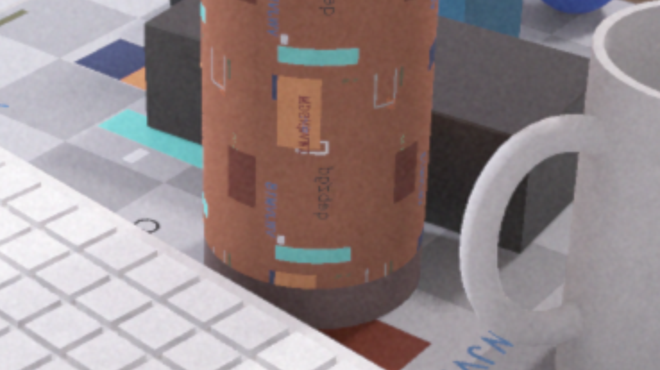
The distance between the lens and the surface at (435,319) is 55cm.
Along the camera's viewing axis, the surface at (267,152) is 52cm out.
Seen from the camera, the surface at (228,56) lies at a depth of 51cm.
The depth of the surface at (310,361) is 50cm.
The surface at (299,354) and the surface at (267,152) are 6cm apart.
